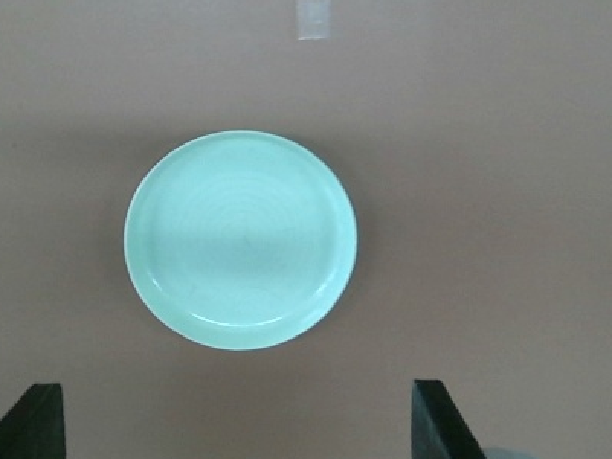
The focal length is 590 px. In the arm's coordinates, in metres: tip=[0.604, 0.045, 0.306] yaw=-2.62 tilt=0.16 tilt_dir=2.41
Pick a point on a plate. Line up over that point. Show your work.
Plate: pixel (241, 234)
Going straight down, the gripper lands at: (241, 156)
Offset right in the picture ≈ -0.002 m
Offset up in the picture ≈ -0.064 m
Picture right, in the arm's axes = (cos(yaw), sin(yaw)) = (cos(-2.62), sin(-2.62)) = (-0.867, -0.498)
Picture up, in the arm's axes = (-sin(yaw), cos(yaw)) = (0.498, -0.867)
Move = offset right * picture right + offset up * picture up = -0.002 * (-0.867, -0.498) + (-0.064) * (0.498, -0.867) = (-0.030, 0.056) m
Goal = tip + move = (0.604, 0.045) + (-0.030, 0.056) = (0.574, 0.101) m
Distance to move = sqrt((-0.030)^2 + 0.056^2) = 0.064 m
Lined up before the move (within 0.02 m)? 0.064 >= 0.02, so no
